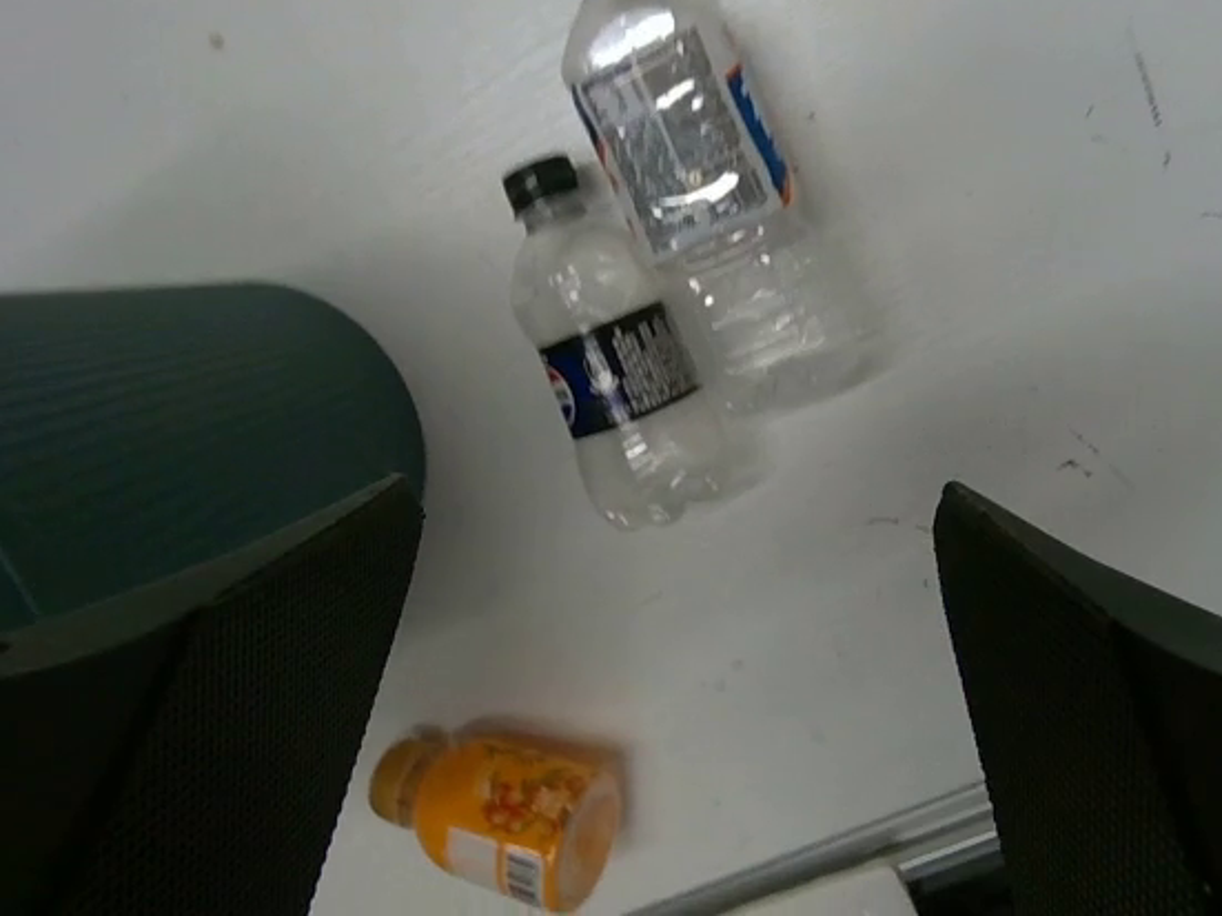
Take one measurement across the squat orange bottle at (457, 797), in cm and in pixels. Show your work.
True span: about 12.6 cm
Edge pixels: (374, 771), (611, 845)
Apparent span = sqrt((611 - 374)^2 + (845 - 771)^2) = 248 px
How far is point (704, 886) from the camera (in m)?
0.459
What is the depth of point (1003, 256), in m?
0.363
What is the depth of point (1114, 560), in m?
0.386
